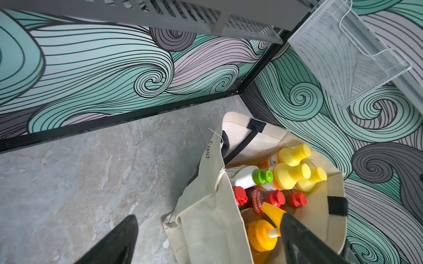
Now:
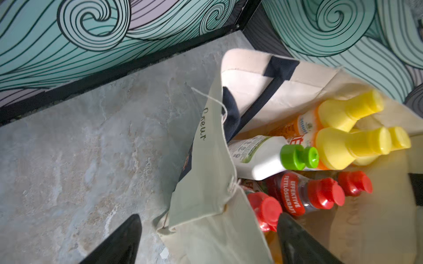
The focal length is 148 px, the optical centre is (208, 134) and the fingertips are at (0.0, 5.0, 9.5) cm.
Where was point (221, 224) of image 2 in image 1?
[214, 198]
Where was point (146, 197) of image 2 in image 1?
[159, 198]
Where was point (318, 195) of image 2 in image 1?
[271, 199]
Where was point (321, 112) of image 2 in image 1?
[280, 154]
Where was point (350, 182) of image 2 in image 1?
[294, 198]
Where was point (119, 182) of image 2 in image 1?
[143, 183]
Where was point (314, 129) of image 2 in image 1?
[276, 164]
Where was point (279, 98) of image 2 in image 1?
[256, 142]
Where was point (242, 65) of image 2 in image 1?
[235, 120]
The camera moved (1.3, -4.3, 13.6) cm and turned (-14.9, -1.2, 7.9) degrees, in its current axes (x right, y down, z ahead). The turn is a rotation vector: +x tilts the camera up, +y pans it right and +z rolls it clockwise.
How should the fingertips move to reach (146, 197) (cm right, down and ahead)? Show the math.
Same point in image 1: (159, 198)
Lens distortion: small
With the camera's turn undone = (159, 198) rotated by (14.9, 1.2, -7.9) degrees = (172, 161)
Shift in y = 161 - 197 = -36 px
Pixels from centre = 161 - 134 = 27 px
Depth = (focal length * move down - pixels from centre * move ahead) / shift = (148 * (-4.3) - 27 * 13.6) / (-36) = (-636.4 - 367.2) / (-36) = -1003.6 / (-36) = 27.9 cm
Right of the camera ~ -11.7 cm
Down from the camera ~ 11.0 cm
From the fingertips = (right, down, depth) - fingertips = (-11.7, 11.0, 27.9) - (0.0, 5.0, 9.5) = (-11.7, 6.0, 18.4) cm
Would the fingertips close on that exact spot? no
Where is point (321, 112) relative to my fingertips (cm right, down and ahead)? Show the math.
Same point in image 1: (280, 154)
Lens distortion: small
With the camera's turn undone = (280, 154) rotated by (14.9, 1.2, -7.9) degrees = (284, 105)
Shift in x = 284 - 321 = -37 px
Pixels from centre = 284 - 208 = 76 px
Depth = (focal length * move right - pixels from centre * move ahead) / shift = (148 * 1.3 - 76 * 13.6) / (-37) = (192.4 - 1033.6) / (-37) = -841.2 / (-37) = 22.7 cm
Right of the camera ~ 17.3 cm
Down from the camera ~ -3.2 cm
From the fingertips = (right, down, depth) - fingertips = (17.3, -3.2, 22.7) - (0.0, 5.0, 9.5) = (17.3, -8.2, 13.2) cm
Would the fingertips close on that exact spot? no
